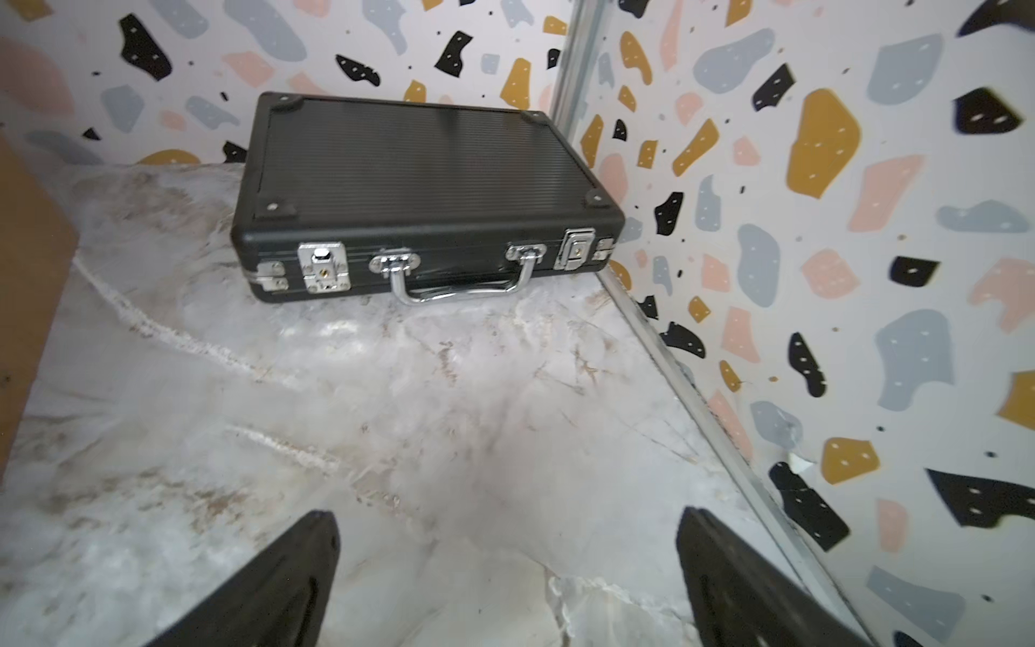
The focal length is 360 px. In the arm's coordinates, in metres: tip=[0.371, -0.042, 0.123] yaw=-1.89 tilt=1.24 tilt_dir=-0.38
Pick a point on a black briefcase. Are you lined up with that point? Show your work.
Black briefcase: at (414, 191)
Going straight down, the gripper lands at: (473, 609)
Gap right in the picture: about -0.070 m
Gap up in the picture: about 0.232 m
Picture right, in the arm's axes = (cos(yaw), sin(yaw)) = (cos(-1.89), sin(-1.89)) = (-0.314, -0.949)
Picture up, in the arm's axes = (-sin(yaw), cos(yaw)) = (0.949, -0.314)
Move = gap right * picture right + gap up * picture up = -0.070 * (-0.314, -0.949) + 0.232 * (0.949, -0.314) = (0.242, -0.006) m
Goal = tip + move = (0.371, -0.042) + (0.242, -0.006) = (0.613, -0.048) m
Distance to move = sqrt(0.242^2 + (-0.006)^2) = 0.242 m
Lined up (within 0.02 m)? 0.242 >= 0.02, so no
